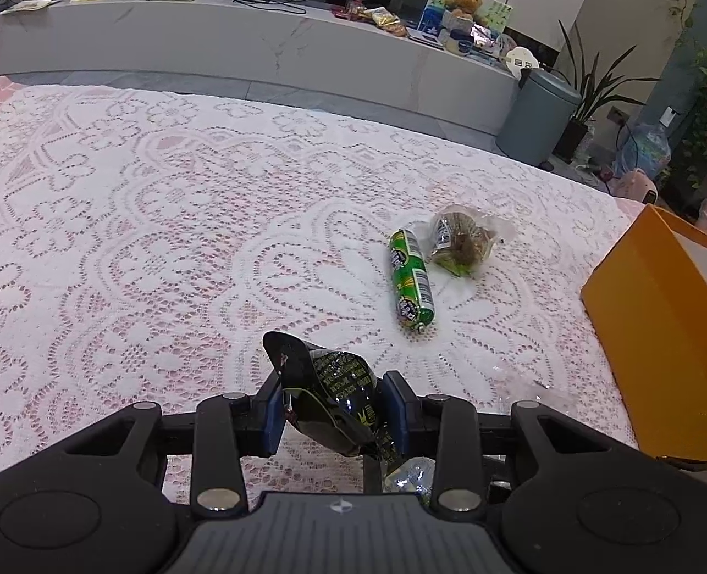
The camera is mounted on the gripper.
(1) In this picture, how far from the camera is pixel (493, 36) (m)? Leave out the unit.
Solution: 1.52
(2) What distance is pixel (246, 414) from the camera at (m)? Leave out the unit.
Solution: 0.10
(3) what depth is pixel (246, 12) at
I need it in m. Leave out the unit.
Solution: 1.23
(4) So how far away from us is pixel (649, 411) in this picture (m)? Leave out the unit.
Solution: 0.25
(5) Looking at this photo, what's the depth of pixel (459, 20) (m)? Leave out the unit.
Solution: 1.42
